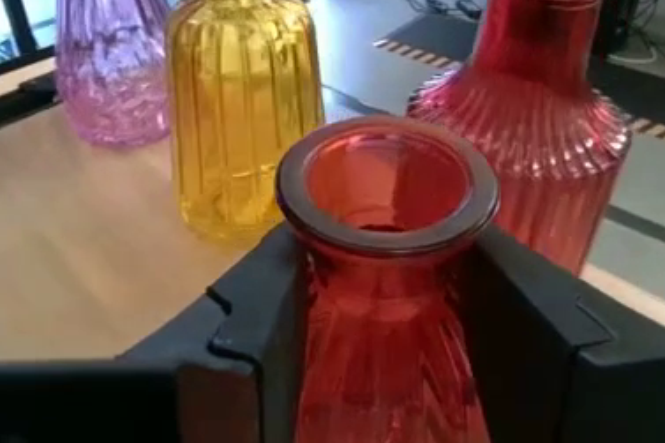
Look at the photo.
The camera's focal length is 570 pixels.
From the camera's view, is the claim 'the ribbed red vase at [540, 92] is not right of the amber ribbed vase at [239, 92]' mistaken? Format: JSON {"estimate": "yes"}
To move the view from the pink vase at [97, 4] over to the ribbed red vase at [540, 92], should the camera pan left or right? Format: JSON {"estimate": "right"}
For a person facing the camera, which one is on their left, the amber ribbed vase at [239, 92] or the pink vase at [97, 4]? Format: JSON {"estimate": "the amber ribbed vase"}
